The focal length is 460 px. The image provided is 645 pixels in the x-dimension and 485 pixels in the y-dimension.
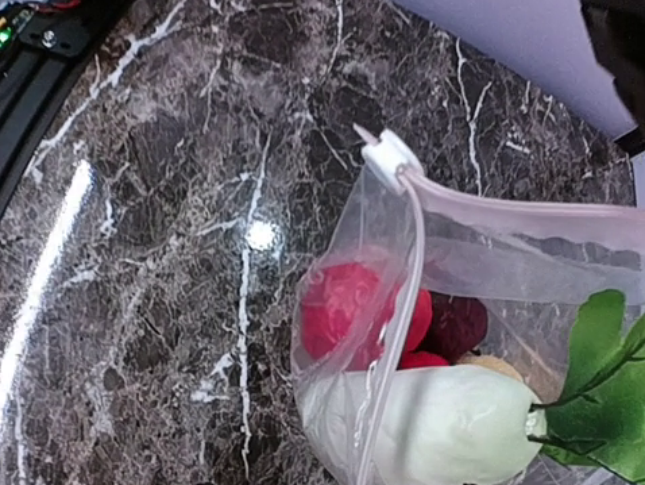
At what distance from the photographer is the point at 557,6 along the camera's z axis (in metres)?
0.493

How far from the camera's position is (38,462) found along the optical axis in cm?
25.7

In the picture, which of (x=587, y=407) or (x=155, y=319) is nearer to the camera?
(x=587, y=407)

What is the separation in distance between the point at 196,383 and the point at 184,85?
0.830 feet

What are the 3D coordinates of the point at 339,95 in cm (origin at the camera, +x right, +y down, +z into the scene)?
(1.6, -14.5, 44.2)

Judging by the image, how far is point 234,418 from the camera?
12.50 inches

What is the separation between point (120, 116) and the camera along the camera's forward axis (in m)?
0.356

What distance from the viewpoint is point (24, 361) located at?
0.276 metres

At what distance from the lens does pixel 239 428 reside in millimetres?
316

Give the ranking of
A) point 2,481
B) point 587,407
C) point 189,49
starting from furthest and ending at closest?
point 189,49, point 2,481, point 587,407

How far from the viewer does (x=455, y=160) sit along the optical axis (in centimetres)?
46.9

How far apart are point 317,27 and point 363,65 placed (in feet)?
0.213

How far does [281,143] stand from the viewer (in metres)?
0.401

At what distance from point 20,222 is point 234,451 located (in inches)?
9.35

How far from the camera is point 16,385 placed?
26.8 cm

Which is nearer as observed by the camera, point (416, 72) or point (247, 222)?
point (247, 222)

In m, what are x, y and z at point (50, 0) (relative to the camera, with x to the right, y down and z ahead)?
(-0.266, -0.240, 0.359)

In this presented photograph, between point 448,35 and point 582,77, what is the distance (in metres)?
0.224

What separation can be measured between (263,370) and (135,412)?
3.98 inches

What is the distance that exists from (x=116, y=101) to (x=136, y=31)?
84 mm

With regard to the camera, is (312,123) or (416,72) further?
(416,72)

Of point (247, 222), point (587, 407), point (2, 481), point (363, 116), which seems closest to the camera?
point (587, 407)

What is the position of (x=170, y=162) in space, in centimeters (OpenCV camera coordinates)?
(-12.3, -6.6, 36.0)
